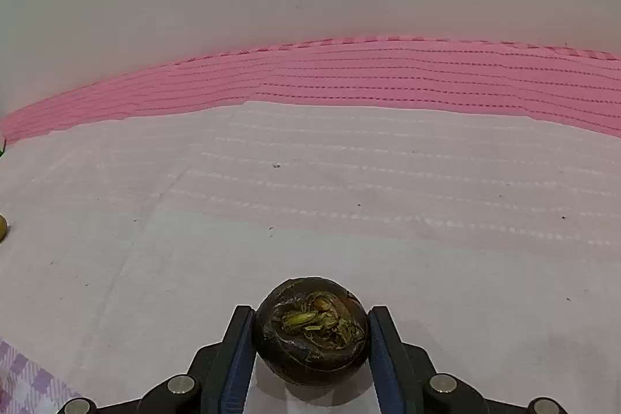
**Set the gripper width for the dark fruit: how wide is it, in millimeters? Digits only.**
35

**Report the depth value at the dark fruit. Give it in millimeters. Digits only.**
103

